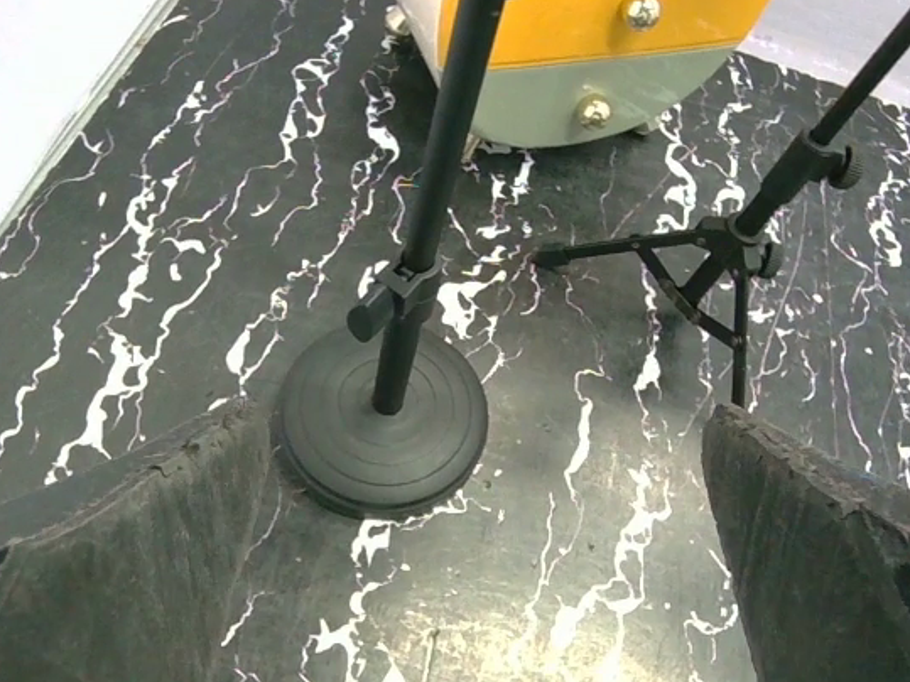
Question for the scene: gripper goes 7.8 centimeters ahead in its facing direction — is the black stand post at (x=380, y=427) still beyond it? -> Yep.
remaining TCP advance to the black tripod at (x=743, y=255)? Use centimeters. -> 20.5 centimeters.
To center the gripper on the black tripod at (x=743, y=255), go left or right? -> Right.
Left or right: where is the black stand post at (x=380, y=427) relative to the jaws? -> Left.
